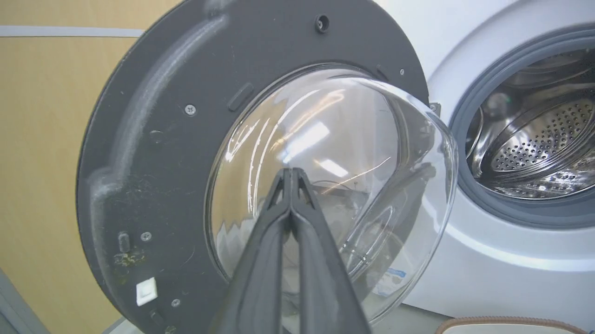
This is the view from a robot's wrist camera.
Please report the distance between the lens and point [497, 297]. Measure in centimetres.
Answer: In this image, the depth of point [497, 297] is roughly 46.2 centimeters.
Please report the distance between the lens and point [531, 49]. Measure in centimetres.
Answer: In this image, the depth of point [531, 49] is roughly 31.6 centimeters.
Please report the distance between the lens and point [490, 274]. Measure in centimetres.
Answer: In this image, the depth of point [490, 274] is roughly 45.2 centimeters.
